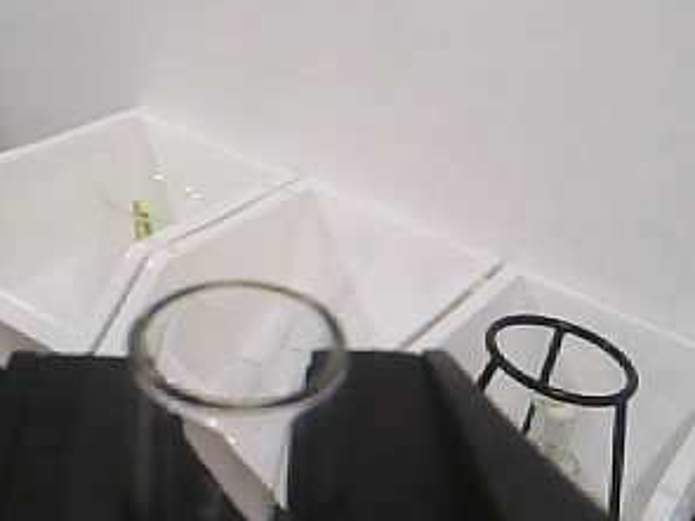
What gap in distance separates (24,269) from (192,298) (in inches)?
29.77

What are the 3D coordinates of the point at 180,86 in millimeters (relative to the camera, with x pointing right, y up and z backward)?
(-129, 135, -885)

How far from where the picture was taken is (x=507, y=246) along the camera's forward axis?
801 mm

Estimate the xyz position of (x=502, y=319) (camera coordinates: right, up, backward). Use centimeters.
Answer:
(8.8, -3.3, -69.1)

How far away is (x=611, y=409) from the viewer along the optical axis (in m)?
0.657

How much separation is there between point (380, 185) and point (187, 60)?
18.2 centimetres

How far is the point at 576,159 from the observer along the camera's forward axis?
0.759 metres

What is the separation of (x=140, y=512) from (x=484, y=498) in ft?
0.090

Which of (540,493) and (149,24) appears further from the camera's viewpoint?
(149,24)

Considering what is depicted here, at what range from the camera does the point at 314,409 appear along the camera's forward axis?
0.102 meters

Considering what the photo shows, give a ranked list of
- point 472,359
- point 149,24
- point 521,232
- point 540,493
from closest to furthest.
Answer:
point 540,493
point 472,359
point 521,232
point 149,24

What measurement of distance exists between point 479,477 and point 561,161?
26.92 inches

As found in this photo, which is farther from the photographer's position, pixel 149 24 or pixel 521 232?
pixel 149 24

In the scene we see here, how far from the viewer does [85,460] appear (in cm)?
9.9

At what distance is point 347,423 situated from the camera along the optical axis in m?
0.109

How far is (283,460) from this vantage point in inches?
3.92

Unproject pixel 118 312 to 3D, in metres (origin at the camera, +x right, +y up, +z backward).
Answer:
(-0.137, -0.032, -0.693)

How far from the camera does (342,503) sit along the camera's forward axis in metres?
0.098

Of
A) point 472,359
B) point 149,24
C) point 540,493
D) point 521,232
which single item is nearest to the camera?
point 540,493

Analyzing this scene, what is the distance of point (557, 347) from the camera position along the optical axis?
2.333 ft

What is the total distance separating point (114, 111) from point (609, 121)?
0.398 metres

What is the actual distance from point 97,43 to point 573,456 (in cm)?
48.6
